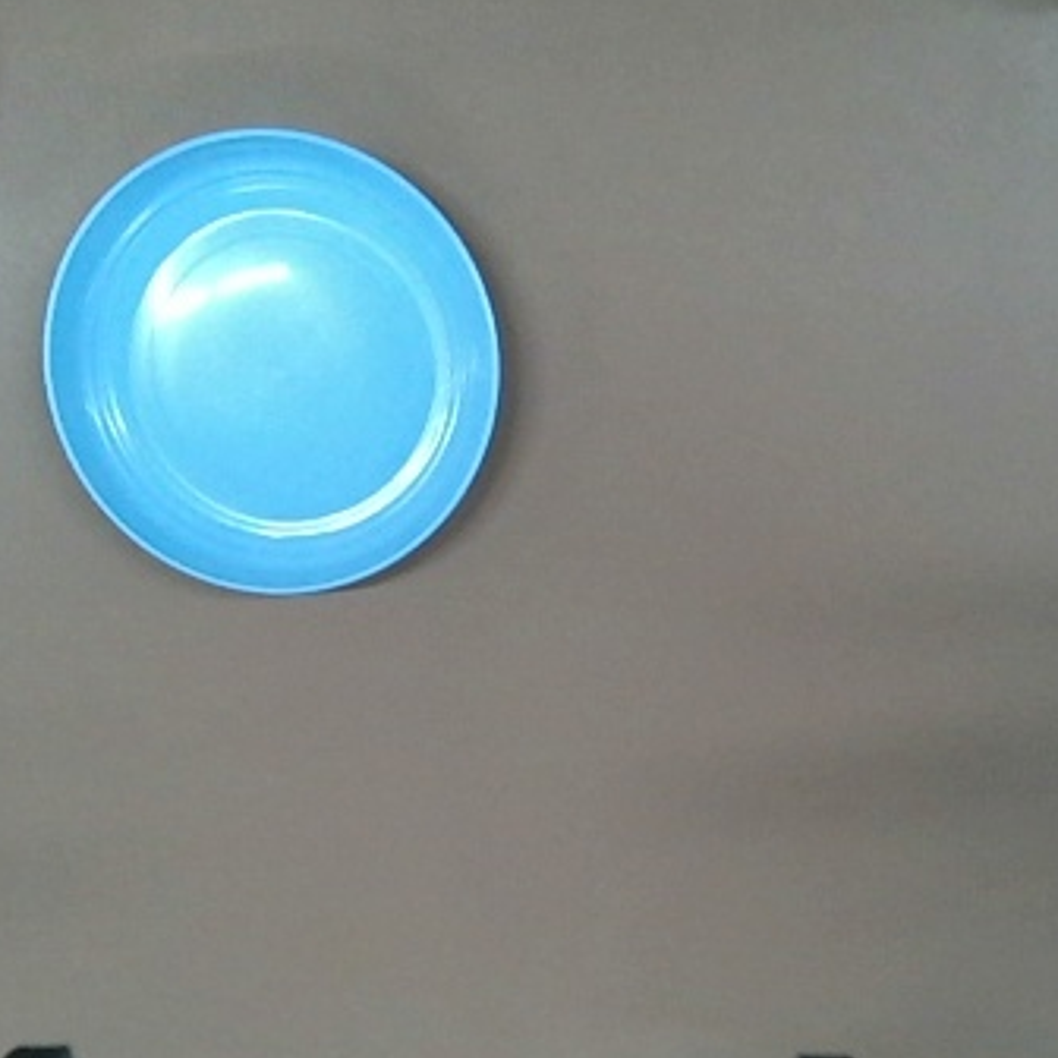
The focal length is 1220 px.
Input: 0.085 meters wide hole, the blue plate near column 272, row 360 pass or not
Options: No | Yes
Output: No
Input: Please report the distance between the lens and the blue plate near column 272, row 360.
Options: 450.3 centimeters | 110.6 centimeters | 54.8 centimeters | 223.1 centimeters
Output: 54.8 centimeters
